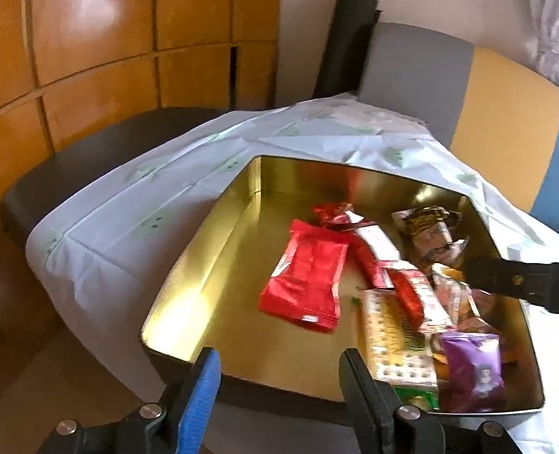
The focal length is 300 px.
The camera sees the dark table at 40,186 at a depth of 0.433m.
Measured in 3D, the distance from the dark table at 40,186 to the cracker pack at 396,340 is 0.622m.
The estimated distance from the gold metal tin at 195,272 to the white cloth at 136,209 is 0.169m.
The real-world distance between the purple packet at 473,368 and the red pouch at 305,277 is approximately 0.150m.
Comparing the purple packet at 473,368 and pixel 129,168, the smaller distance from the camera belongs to the purple packet at 473,368.
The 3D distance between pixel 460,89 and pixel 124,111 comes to 1.067m.
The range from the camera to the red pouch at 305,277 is 0.240m.
